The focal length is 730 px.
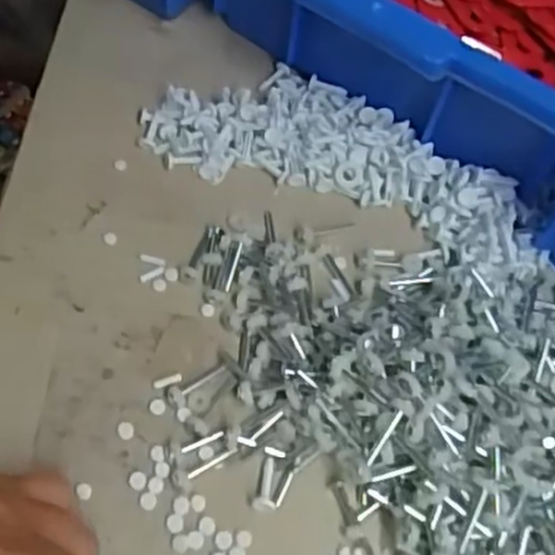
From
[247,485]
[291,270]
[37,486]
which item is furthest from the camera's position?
[291,270]

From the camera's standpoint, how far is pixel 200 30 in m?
0.47

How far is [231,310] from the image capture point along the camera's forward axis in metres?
0.39

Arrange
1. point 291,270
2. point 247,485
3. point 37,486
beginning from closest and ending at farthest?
point 37,486 → point 247,485 → point 291,270

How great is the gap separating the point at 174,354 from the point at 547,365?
18.3 cm

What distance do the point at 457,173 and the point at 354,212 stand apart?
6.2 cm

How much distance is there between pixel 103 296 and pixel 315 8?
0.19 metres

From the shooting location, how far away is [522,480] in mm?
345

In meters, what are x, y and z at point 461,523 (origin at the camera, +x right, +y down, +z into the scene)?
(0.076, 0.101, 0.341)

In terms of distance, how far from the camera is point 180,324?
38.8 cm

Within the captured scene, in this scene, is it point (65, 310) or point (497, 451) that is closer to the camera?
point (497, 451)

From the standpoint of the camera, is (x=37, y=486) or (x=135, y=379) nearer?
(x=37, y=486)

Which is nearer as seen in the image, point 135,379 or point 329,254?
point 135,379

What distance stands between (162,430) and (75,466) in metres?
0.04

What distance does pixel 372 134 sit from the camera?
1.407 feet

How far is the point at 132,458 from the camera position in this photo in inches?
14.04

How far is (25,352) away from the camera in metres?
0.37

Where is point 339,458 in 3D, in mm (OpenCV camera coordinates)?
(26, 80, 357)

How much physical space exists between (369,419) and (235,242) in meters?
0.12

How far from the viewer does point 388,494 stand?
0.36 meters

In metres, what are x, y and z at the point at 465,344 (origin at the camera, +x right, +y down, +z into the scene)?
(0.088, 0.029, 0.369)

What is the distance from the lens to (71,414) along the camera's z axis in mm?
362
